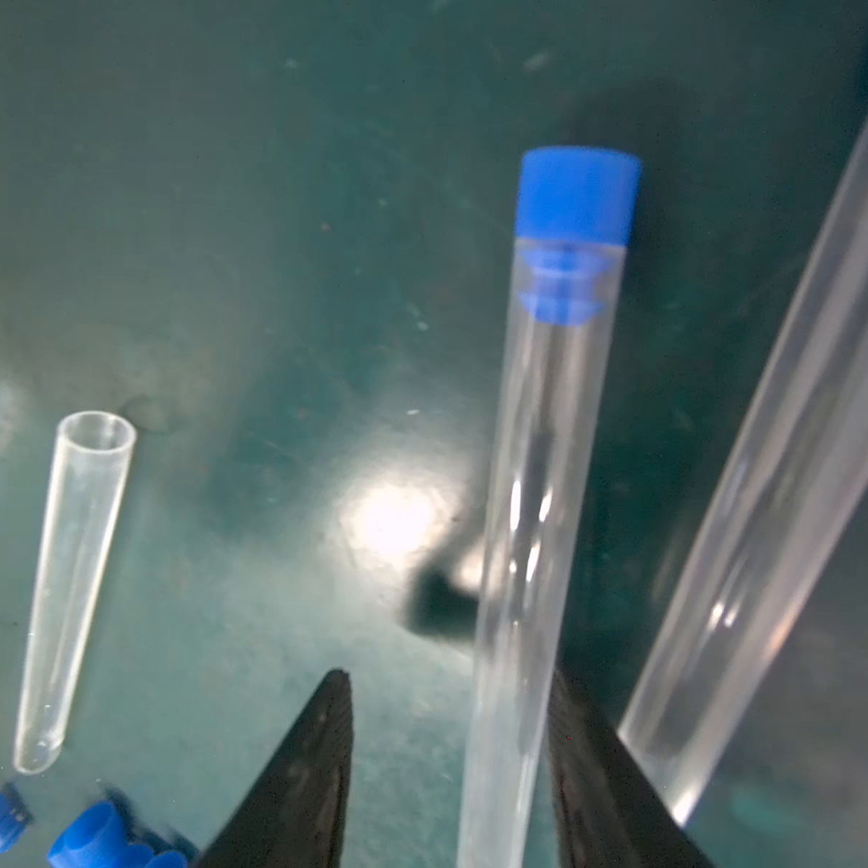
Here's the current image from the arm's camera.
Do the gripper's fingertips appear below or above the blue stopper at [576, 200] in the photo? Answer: below
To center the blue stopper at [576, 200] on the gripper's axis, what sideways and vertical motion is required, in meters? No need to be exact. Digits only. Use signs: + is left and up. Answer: (-0.02, 0.08)
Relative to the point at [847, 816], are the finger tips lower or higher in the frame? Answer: higher
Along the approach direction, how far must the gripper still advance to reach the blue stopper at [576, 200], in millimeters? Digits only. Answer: 13
